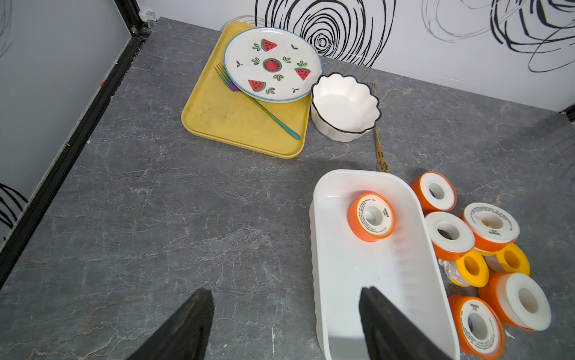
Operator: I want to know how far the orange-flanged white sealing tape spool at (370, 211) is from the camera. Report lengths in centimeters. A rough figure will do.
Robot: 34 centimeters.
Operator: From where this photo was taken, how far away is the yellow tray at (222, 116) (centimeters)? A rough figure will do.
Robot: Around 38 centimeters.
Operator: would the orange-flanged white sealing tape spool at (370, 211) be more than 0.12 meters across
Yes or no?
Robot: no
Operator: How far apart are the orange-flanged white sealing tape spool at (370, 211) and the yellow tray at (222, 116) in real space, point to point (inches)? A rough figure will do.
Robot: Looks like 12 inches.
